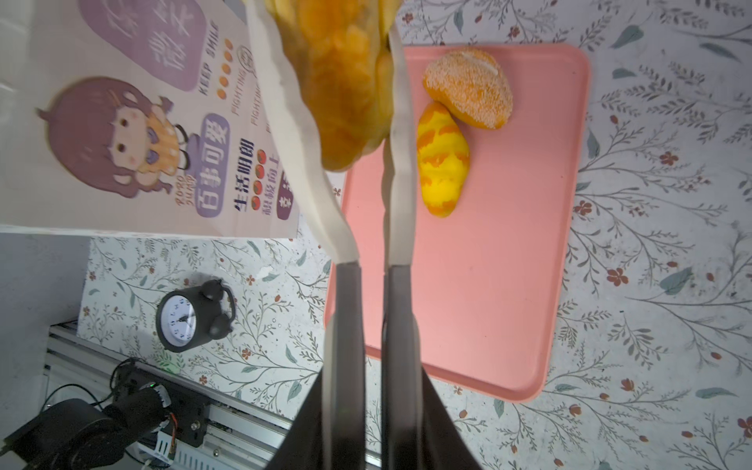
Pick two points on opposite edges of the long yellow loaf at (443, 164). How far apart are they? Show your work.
Physical size ≈ 12.4 cm
Endpoints: (439, 103), (447, 215)
Apparent size = √((447 - 439)² + (215 - 103)²) = 112 px
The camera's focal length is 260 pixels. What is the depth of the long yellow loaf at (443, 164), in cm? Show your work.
Depth = focal length · physical size / apparent size = 260 · 12.4 / 112 = 28.8 cm
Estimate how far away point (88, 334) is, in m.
0.496
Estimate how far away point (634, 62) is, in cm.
28.8
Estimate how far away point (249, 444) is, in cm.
38.9
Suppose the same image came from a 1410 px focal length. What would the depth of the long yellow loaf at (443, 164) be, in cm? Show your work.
Depth = focal length · physical size / apparent size = 1410 · 12.4 / 112 = 156.1 cm
